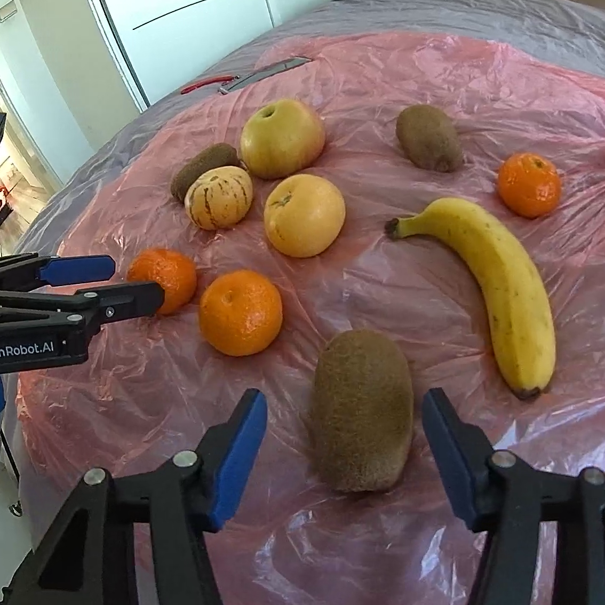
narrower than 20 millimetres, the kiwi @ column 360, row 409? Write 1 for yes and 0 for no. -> 0
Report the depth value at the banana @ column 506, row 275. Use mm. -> 142 millimetres, roughly.
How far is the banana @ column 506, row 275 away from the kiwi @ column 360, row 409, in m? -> Around 0.091 metres, point to point.
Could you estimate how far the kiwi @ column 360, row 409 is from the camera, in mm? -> Its depth is about 123 millimetres.
